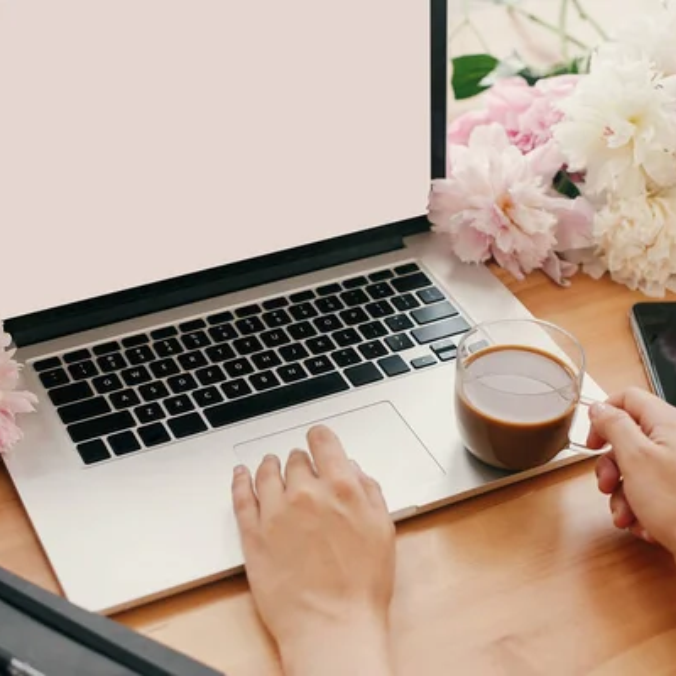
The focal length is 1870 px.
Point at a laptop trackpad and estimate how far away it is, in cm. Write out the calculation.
Location: (365, 448)
Opposite edges: (237, 445), (441, 468)
Apparent size = sqrt((441 - 237)**2 + (468 - 445)**2) = 205 px
Actual size ~ 12.2 cm
Depth = focal length * actual size / apparent size = 1870 * 12.2 / 205 = 111.3 cm
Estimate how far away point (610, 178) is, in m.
1.211
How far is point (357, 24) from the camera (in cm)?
116.4
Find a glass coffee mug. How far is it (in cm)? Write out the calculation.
Location: (519, 392)
Opposite edges: (517, 320), (521, 470)
Apparent size = sqrt((521 - 517)**2 + (470 - 320)**2) = 150 px
Actual size ~ 8.7 cm
Depth = focal length * actual size / apparent size = 1870 * 8.7 / 150 = 108.5 cm
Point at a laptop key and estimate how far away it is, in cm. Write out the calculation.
Location: (276, 399)
Opposite edges: (207, 418), (345, 381)
Apparent size = sqrt((345 - 207)**2 + (418 - 381)**2) = 143 px
Actual size ~ 8.7 cm
Depth = focal length * actual size / apparent size = 1870 * 8.7 / 143 = 113.8 cm
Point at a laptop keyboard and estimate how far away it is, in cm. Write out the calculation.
Location: (249, 362)
Opposite edges: (56, 409), (455, 308)
Apparent size = sqrt((455 - 56)**2 + (409 - 308)**2) = 412 px
Actual size ~ 25.4 cm
Depth = focal length * actual size / apparent size = 1870 * 25.4 / 412 = 115.3 cm
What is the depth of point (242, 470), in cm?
106.9
